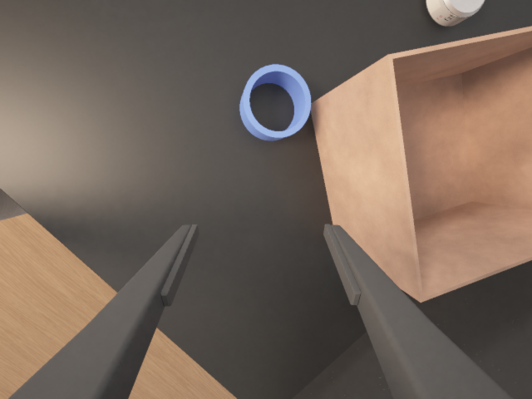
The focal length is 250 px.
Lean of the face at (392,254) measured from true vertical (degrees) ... 0°
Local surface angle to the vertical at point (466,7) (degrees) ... 90°
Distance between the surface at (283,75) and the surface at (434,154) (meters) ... 0.31 meters
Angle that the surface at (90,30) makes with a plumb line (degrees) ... 90°
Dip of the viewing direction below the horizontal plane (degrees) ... 76°
